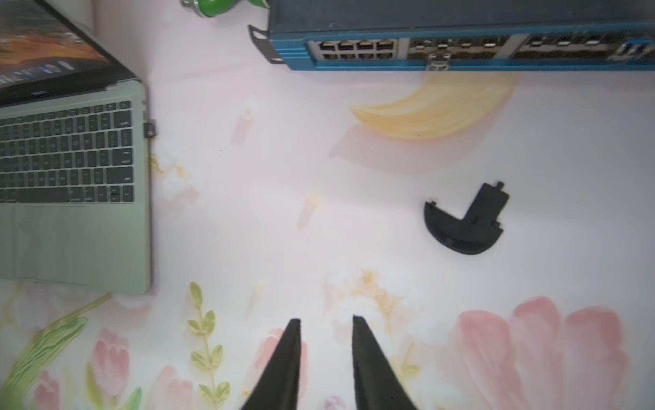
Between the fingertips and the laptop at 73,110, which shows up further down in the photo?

In the photo, the fingertips appear further down.

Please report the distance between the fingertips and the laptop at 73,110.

I'd put it at 36.3 centimeters.

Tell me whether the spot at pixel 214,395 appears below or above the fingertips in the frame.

The spot at pixel 214,395 appears below the fingertips in the frame.

